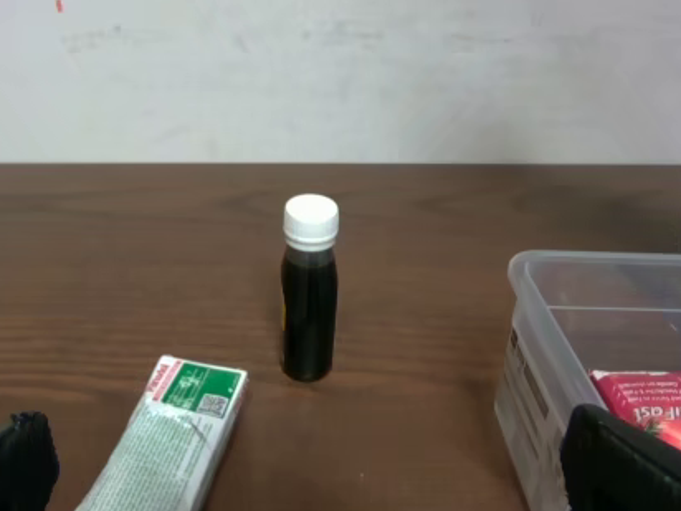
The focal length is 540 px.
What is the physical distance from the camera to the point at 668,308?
1.017ft

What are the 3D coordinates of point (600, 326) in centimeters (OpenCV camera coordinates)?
(14.5, 4.0, 31.4)

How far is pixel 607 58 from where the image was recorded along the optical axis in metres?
0.588

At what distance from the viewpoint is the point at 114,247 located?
447 mm

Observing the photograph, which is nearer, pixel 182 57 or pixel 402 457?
pixel 402 457

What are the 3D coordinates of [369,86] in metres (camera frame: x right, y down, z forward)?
(0.030, -0.180, 0.576)

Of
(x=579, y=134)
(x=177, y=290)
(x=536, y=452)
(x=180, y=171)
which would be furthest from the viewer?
(x=579, y=134)

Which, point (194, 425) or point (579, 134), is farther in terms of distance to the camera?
point (579, 134)

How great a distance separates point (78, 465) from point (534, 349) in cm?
23.5

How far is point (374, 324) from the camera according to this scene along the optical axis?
388 mm

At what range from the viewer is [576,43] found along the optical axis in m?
0.575

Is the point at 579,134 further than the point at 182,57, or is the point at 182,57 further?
the point at 579,134

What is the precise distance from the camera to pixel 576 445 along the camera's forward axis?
0.313 feet

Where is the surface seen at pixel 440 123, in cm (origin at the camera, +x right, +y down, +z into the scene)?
(11.0, -14.7, 60.6)

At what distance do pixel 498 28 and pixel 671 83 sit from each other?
21.2cm

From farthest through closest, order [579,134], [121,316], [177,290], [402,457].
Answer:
1. [579,134]
2. [177,290]
3. [121,316]
4. [402,457]

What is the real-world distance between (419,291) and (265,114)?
0.914 ft

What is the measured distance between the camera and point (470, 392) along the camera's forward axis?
340 mm

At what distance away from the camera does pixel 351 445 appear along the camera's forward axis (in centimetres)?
29.9

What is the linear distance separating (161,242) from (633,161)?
1.801ft

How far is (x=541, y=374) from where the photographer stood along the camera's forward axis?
0.234 m

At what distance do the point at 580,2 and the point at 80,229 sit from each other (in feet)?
1.763

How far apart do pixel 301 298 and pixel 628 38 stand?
49.2 centimetres
